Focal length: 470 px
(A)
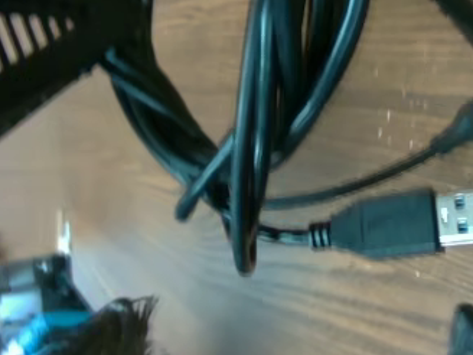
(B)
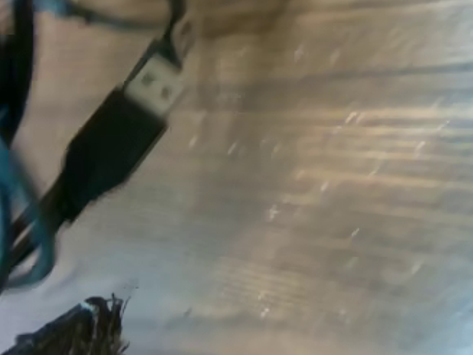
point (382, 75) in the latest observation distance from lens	5 in
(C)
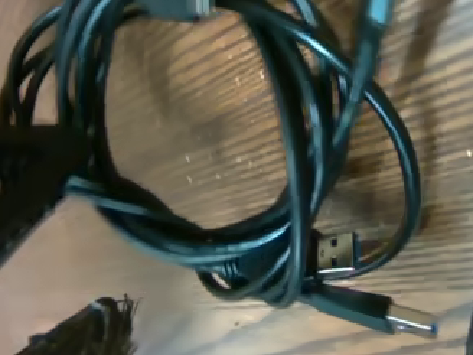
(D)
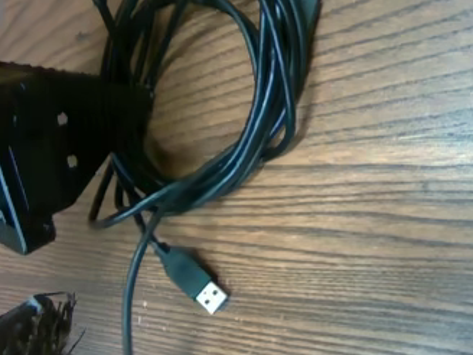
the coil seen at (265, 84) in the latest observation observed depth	8 in
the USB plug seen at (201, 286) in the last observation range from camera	10 in
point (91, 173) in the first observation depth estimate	28 in
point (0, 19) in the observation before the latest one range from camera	12 in
